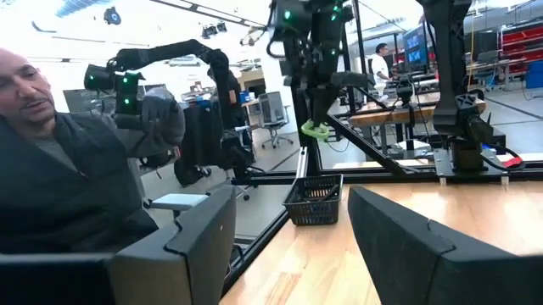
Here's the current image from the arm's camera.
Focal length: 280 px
Prompt: Point to a person, then give the depth in metres. It may not be in the frame, in which case answer "None".
Response: (x=59, y=161), 0.63m

Prompt: Tell me the distance between the camera and the spot at (x=334, y=230). Answer in a sentence.
Response: The depth is 0.50m.

Prompt: Which would the camera see as farther away: the spot at (x=451, y=193) or the spot at (x=192, y=24)? Answer in a sentence.
Response: The farther one is the spot at (x=192, y=24).

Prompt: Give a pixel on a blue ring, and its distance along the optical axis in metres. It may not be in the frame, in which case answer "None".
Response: None

